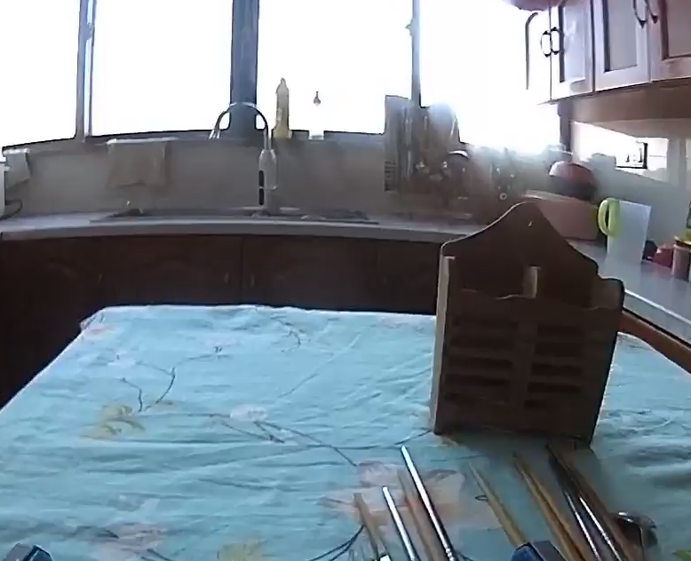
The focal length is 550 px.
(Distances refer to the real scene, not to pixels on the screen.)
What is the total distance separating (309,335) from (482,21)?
195.0cm

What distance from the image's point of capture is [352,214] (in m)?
1.730

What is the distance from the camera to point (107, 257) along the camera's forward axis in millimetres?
1403

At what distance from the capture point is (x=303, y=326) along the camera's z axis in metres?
0.680

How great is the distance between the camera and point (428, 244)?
147.6 cm

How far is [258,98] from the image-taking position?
205.4 centimetres

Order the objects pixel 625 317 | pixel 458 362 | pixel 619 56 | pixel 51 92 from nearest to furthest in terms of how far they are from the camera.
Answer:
pixel 458 362 → pixel 625 317 → pixel 619 56 → pixel 51 92

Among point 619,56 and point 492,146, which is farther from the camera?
point 492,146

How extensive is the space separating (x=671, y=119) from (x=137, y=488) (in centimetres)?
177.0

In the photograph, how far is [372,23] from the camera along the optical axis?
80.96 inches

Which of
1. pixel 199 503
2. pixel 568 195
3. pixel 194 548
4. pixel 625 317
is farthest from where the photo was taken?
pixel 568 195

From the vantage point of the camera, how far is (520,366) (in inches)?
16.29

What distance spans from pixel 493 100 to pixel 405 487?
208.8cm

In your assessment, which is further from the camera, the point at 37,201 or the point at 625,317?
the point at 37,201

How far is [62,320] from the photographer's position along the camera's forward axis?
141.9cm

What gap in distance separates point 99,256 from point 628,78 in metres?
1.512

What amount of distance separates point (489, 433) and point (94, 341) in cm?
44.2

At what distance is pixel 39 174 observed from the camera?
72.99 inches

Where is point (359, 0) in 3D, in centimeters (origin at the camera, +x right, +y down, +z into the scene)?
(8.6, -115.2, 203.6)

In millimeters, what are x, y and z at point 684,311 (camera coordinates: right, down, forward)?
(555, 21, 775)

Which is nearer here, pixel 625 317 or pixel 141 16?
pixel 625 317

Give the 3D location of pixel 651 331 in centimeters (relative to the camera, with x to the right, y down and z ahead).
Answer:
(49.6, 5.8, 78.7)

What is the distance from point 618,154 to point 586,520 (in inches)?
71.85
